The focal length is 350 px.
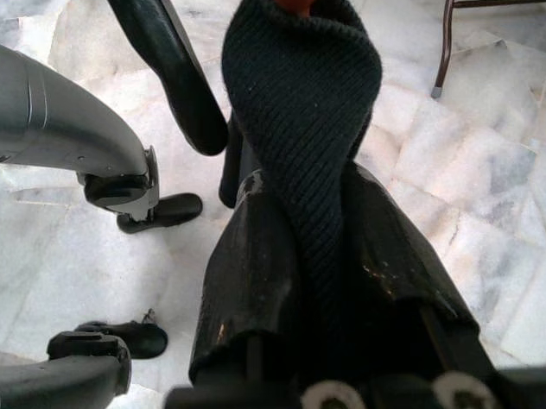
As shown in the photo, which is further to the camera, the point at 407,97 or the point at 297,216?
the point at 407,97

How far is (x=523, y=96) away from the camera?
0.969 meters

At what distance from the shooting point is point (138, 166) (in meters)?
0.445

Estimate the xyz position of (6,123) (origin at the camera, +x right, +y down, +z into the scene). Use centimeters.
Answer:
(-20.4, -6.2, 26.2)

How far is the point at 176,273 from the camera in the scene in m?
0.751

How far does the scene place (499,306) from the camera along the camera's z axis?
32.43 inches

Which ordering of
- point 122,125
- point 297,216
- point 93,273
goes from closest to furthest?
point 297,216, point 122,125, point 93,273

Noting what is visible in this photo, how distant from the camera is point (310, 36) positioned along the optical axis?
64 mm

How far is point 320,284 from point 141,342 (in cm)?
73.0

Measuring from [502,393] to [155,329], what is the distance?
740 millimetres

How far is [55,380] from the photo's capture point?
12.59 inches

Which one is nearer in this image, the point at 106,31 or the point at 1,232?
the point at 1,232

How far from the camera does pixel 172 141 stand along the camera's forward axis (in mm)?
828

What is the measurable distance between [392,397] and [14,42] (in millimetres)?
1134

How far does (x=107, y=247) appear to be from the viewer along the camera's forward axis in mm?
748

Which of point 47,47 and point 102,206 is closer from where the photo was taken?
point 102,206

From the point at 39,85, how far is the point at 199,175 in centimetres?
52.9

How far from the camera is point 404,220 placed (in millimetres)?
61

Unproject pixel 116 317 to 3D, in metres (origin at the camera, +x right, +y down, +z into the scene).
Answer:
(-0.325, 0.233, 0.716)

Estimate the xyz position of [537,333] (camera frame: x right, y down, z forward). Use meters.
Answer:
(0.622, 0.303, 0.818)

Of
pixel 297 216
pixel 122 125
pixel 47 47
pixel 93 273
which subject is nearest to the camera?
pixel 297 216

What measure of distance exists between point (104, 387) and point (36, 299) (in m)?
0.438
